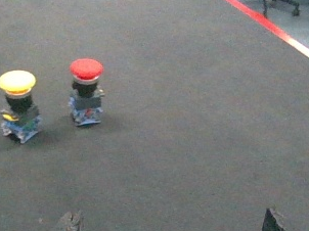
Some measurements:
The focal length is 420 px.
Lengthwise, the red push button near 85,88 comes in at around 8 cm.
From the image, the width of the red push button near 85,88 is estimated at 4 cm.
The real-world distance between the red push button near 85,88 and the yellow push button near 17,104 is approximately 8 cm.
